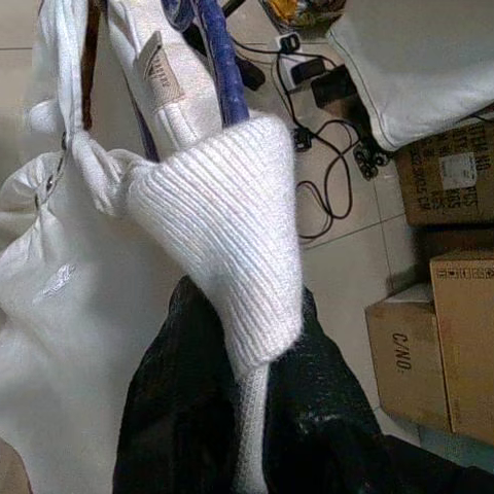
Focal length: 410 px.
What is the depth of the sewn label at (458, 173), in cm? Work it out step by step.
True span: about 9.5 cm
Endpoints: (455, 154), (461, 188)
Span in pixels = sqrt((461 - 455)^2 + (188 - 154)^2) = 35 px
Distance from the camera = focal length * true span / span in pixels = 410 * 9.5 / 35 = 111.3 cm
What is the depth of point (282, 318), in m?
0.060
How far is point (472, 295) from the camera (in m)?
0.958
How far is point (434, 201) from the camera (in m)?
1.210
